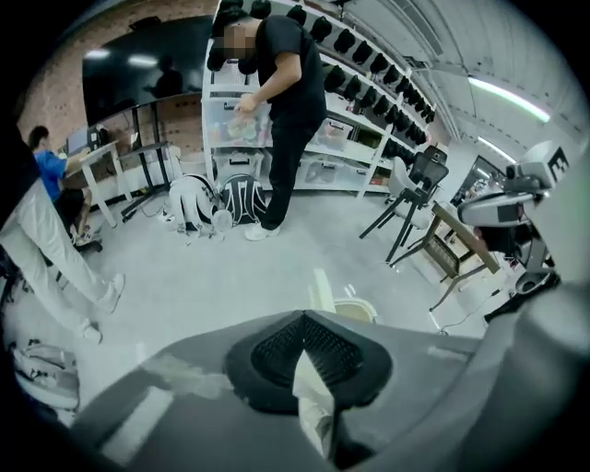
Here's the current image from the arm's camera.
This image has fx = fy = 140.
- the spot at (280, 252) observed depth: 98.6 cm
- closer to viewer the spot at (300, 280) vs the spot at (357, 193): the spot at (300, 280)
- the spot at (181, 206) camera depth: 76.4 cm
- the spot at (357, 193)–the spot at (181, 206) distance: 217.7 cm
